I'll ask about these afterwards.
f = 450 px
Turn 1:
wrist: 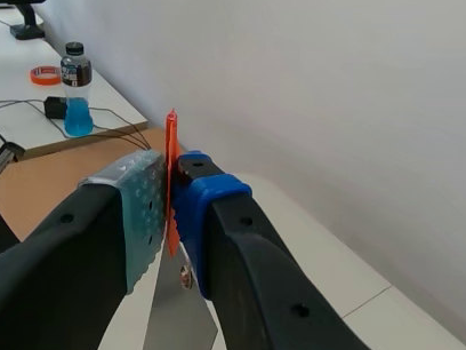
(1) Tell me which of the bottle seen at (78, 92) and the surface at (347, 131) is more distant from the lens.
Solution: The bottle seen at (78, 92)
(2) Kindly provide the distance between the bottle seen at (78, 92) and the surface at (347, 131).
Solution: Roughly 0.646 meters
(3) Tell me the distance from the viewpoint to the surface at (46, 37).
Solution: Roughly 1.595 meters
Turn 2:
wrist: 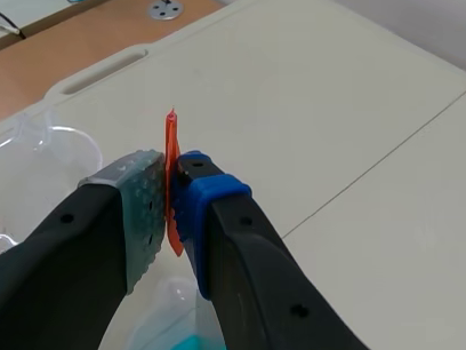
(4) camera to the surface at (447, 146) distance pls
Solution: Roughly 0.399 meters
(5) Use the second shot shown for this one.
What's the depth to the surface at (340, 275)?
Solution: Roughly 0.330 meters
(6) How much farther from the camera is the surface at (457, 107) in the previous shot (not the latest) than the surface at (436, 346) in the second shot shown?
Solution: 0.272 meters
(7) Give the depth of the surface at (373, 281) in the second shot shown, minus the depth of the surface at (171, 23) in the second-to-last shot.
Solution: -0.681 meters
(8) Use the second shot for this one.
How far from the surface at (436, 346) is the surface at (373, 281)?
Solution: Roughly 0.056 meters
